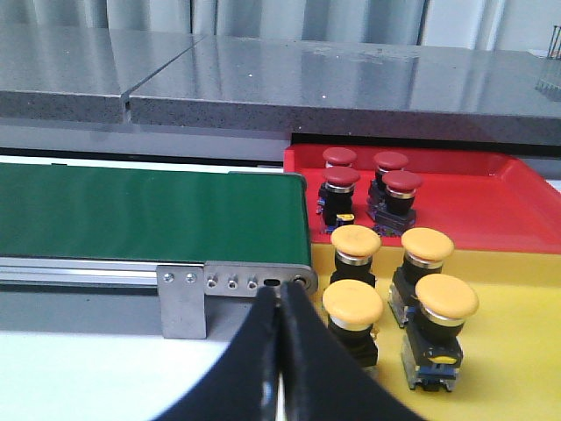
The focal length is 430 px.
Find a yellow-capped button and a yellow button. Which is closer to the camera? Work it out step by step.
Yellow-capped button: at (425, 243), depth ~ 32.8 cm
Yellow button: at (444, 294), depth ~ 27.6 cm
Compare the depths: 27.6 < 32.8
Closer: yellow button
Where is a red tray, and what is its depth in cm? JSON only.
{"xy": [486, 199], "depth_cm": 55.6}
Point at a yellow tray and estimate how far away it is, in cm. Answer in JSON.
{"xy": [509, 381], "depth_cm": 31.1}
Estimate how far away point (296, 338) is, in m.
0.085
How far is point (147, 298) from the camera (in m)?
0.372
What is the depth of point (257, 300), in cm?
10.2
